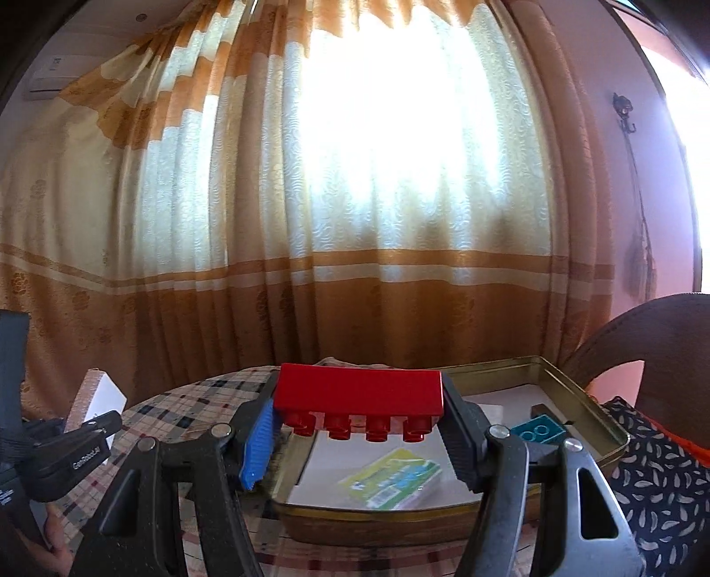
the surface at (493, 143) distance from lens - 0.46 meters
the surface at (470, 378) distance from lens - 0.31 meters
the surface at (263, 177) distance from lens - 0.63 meters
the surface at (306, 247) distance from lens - 0.62 meters
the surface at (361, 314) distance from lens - 0.63 meters
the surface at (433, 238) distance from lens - 0.56 meters
